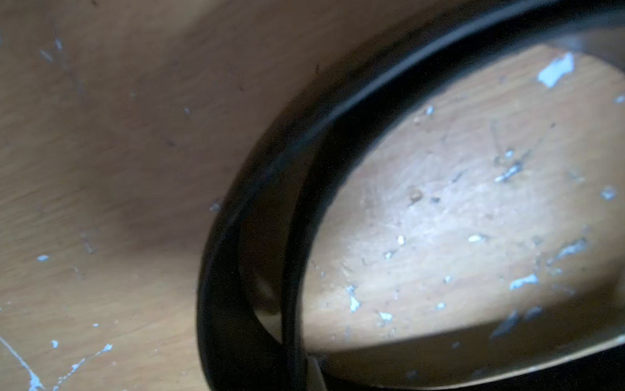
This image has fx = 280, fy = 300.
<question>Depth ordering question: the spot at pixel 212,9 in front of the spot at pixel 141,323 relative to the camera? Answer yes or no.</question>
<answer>Yes.</answer>
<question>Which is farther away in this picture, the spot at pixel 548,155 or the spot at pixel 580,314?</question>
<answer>spot at pixel 580,314</answer>
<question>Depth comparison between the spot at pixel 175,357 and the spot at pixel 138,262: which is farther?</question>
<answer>spot at pixel 175,357</answer>
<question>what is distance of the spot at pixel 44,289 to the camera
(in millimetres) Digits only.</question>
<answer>98</answer>
